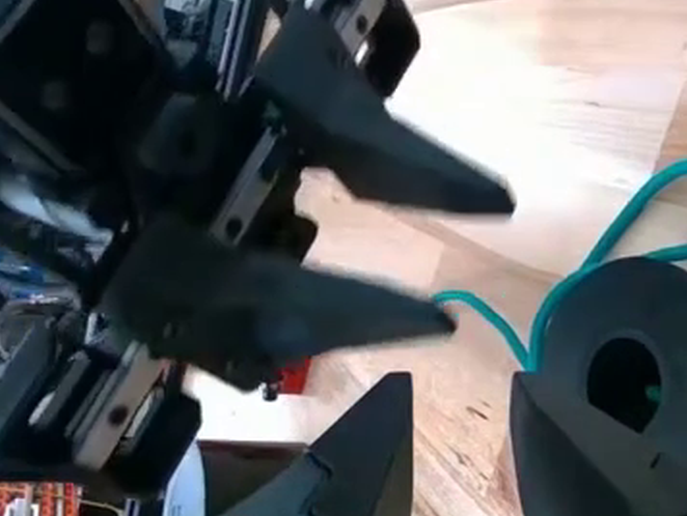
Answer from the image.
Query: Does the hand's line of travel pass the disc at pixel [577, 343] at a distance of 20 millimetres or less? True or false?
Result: false
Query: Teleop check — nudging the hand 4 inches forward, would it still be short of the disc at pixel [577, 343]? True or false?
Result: false
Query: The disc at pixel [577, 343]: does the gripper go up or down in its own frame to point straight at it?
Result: down
